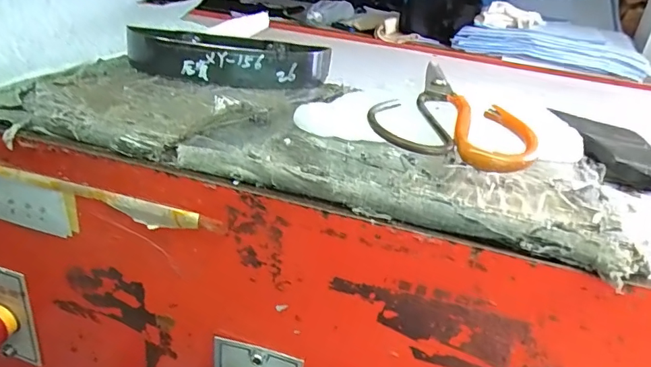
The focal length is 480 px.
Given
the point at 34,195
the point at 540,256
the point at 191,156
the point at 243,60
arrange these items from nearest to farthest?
the point at 540,256
the point at 191,156
the point at 34,195
the point at 243,60

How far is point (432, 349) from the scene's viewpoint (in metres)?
0.274

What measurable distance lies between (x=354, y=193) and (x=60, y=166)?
0.180 meters

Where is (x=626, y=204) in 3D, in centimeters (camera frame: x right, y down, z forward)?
(19.7, 1.4, 31.5)

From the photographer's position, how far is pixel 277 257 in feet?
0.910

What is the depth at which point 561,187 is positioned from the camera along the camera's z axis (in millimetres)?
280

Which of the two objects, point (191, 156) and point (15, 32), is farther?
point (15, 32)

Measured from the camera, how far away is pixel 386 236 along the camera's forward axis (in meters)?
0.252

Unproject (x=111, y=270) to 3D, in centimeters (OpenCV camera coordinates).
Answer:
(-14.1, 5.7, 31.7)

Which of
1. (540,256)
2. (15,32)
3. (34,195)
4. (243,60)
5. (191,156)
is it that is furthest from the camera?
(15,32)

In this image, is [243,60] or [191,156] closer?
[191,156]

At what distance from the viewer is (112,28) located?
0.550 meters

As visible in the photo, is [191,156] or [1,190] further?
[1,190]

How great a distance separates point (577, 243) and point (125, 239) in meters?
0.257

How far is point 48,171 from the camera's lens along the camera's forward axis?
0.297 m

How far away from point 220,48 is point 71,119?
135mm

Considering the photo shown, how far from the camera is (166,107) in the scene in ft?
1.077

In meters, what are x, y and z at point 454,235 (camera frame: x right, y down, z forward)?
(0.066, 0.026, 0.245)

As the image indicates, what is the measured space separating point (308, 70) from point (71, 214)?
22.6 cm

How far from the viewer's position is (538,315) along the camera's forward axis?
248mm

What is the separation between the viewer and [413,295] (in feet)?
0.858

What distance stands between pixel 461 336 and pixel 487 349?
0.051 ft

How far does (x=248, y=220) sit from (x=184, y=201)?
3.9cm
